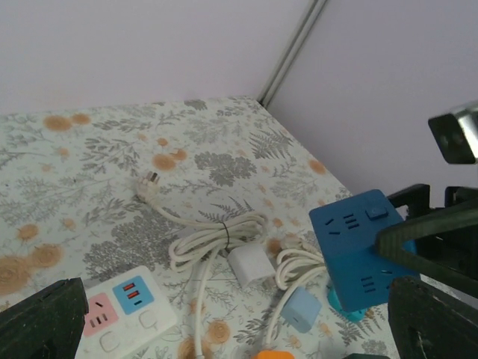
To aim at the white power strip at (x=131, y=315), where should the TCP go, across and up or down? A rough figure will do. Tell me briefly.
Just 104 millimetres left and 196 millimetres down.

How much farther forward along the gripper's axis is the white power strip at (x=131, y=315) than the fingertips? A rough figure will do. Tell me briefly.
About 167 millimetres along the axis.

